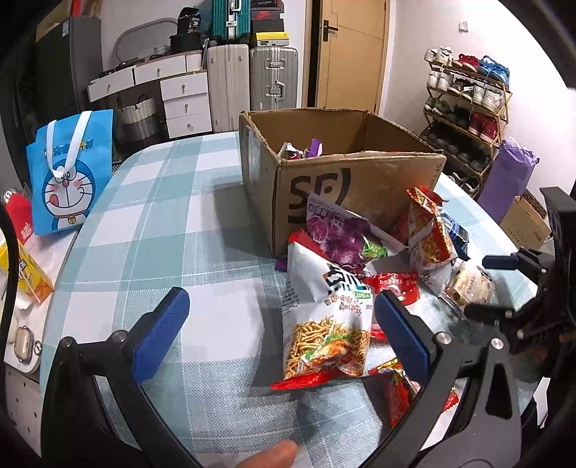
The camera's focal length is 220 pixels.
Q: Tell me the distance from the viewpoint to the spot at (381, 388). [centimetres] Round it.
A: roughly 15 centimetres
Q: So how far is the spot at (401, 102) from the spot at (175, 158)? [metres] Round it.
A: roughly 2.92 metres
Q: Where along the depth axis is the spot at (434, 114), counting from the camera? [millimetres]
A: roughly 1579 millimetres
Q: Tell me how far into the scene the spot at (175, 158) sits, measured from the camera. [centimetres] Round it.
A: roughly 48 centimetres
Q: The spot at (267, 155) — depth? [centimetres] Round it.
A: roughly 20 centimetres
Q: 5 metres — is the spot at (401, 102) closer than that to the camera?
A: yes
